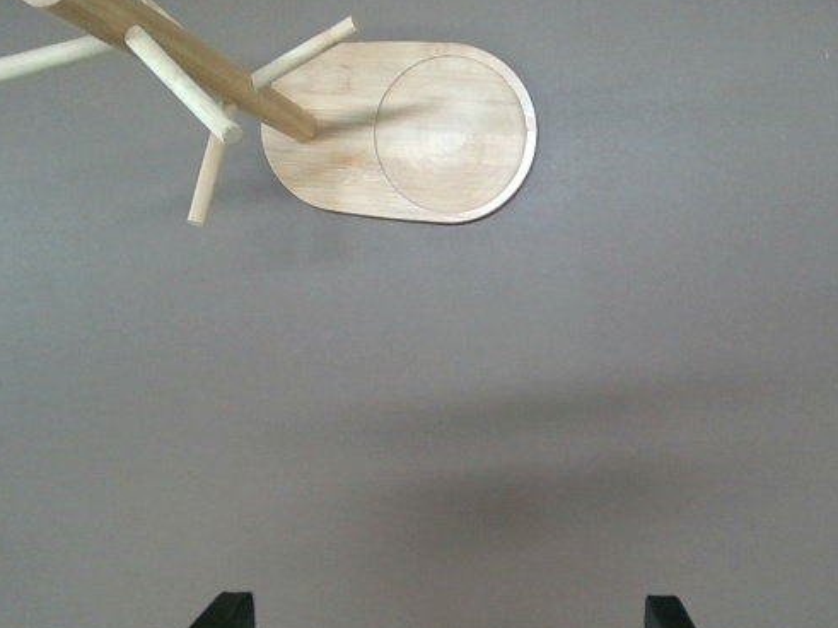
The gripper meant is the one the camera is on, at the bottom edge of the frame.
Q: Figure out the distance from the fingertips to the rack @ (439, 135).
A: The distance from the fingertips to the rack @ (439, 135) is 16.8 inches.
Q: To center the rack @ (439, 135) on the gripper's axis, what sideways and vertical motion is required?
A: To center the rack @ (439, 135) on the tool axis, the gripper moves 1.3 inches left and 8.0 inches up.
